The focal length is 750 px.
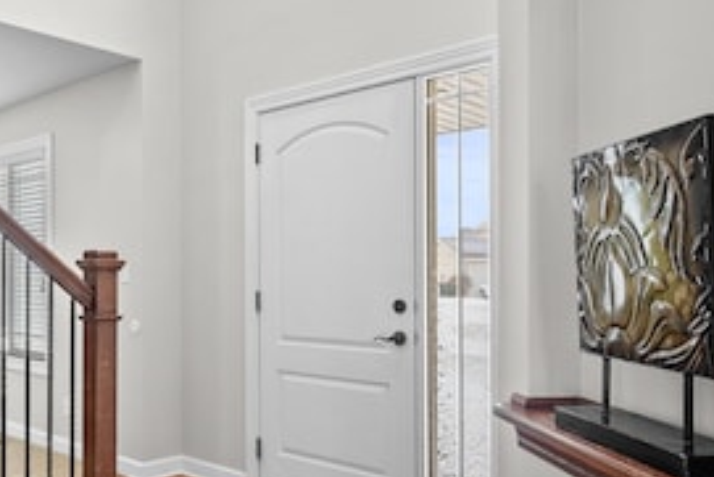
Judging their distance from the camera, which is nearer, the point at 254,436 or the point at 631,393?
the point at 631,393

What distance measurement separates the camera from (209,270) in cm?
419

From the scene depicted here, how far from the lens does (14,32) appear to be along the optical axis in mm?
3550

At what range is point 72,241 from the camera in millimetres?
4557

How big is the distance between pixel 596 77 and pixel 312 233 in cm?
225

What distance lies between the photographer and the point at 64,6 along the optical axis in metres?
3.72

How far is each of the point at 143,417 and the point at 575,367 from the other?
3.06 meters

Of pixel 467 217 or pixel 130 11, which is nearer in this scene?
pixel 467 217

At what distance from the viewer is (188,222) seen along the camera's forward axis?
14.2ft

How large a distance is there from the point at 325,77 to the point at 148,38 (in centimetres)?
118

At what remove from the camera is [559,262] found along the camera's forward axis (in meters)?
1.66

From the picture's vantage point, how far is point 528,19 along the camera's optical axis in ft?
5.58

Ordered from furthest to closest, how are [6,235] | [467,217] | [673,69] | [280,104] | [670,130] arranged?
[280,104] > [467,217] > [6,235] > [673,69] > [670,130]

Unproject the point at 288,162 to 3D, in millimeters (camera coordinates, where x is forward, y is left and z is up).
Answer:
(3865, 377, 389)

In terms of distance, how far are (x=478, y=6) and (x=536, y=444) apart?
85.1 inches

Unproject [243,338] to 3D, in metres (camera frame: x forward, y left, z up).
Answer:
(4.00, 0.63, -0.54)

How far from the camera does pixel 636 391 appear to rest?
151 cm

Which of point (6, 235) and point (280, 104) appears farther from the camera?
point (280, 104)

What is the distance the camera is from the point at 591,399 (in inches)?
65.3

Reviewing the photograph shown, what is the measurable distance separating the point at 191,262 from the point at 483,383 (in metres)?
1.87

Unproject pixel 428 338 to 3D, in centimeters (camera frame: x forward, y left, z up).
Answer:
(339, -28, -44)

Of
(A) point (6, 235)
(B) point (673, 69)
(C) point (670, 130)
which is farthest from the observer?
(A) point (6, 235)

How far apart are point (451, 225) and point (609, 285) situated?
78.6 inches
